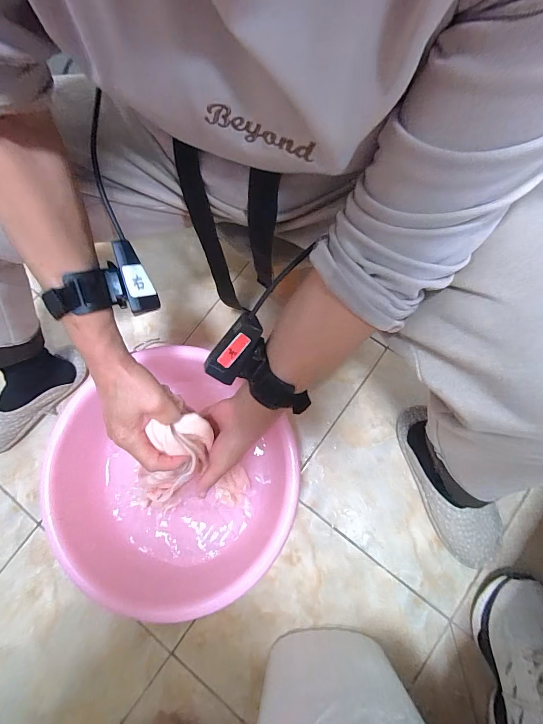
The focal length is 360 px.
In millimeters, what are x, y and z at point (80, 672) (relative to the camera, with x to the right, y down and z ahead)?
(-282, 458, 509)

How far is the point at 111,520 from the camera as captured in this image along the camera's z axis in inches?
21.13

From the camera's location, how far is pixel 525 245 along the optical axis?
23.1cm

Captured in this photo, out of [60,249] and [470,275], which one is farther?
[60,249]

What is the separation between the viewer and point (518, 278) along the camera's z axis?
0.736 ft

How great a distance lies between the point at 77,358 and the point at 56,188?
41.6cm

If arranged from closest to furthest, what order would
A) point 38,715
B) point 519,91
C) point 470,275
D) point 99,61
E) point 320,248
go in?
point 519,91, point 99,61, point 470,275, point 320,248, point 38,715

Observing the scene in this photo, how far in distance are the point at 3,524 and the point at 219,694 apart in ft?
1.421

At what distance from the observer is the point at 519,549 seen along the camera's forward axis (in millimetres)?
539

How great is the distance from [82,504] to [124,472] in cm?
8.3

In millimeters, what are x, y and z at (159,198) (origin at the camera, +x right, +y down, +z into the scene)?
(-120, -174, 375)

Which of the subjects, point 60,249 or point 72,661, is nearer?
point 60,249

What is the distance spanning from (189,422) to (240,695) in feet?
1.457

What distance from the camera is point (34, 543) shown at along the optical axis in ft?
1.870

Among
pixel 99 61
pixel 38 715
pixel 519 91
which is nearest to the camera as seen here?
pixel 519 91

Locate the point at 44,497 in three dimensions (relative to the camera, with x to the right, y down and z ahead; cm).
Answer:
(-31.1, 18.5, 47.1)

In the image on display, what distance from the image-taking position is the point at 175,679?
1.687 feet

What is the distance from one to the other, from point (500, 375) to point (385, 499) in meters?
0.409

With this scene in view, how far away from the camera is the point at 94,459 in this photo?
0.543 meters

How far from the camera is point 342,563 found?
55.1 centimetres

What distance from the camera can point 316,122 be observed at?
0.593ft

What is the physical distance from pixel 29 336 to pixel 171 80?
42.9 cm

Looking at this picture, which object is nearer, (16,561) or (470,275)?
(470,275)
